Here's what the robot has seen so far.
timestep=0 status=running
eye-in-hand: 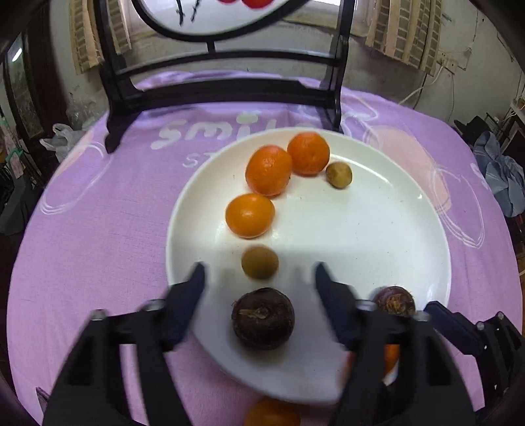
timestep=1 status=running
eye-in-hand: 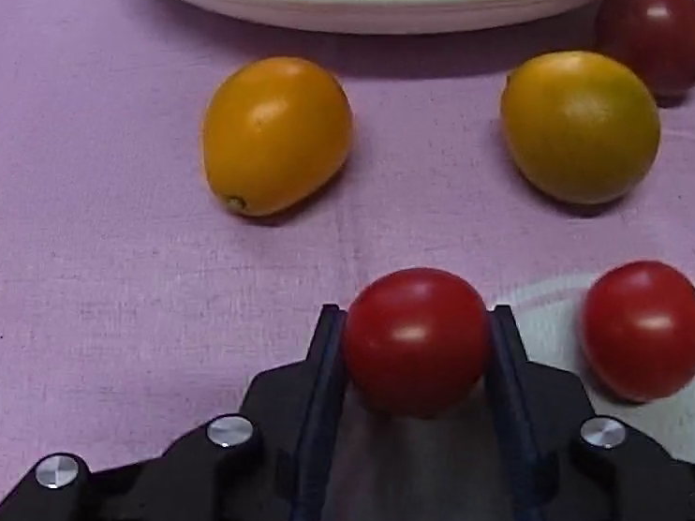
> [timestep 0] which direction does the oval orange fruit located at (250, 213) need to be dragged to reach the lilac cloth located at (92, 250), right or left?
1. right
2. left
2
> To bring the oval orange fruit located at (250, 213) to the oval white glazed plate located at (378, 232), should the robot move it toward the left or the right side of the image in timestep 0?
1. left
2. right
2
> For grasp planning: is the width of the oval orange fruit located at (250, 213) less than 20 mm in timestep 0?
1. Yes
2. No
2
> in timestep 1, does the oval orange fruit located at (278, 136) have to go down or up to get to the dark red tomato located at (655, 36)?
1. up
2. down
1
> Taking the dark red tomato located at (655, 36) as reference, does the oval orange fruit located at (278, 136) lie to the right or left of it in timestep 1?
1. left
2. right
1
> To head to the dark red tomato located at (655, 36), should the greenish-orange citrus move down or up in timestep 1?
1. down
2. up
2
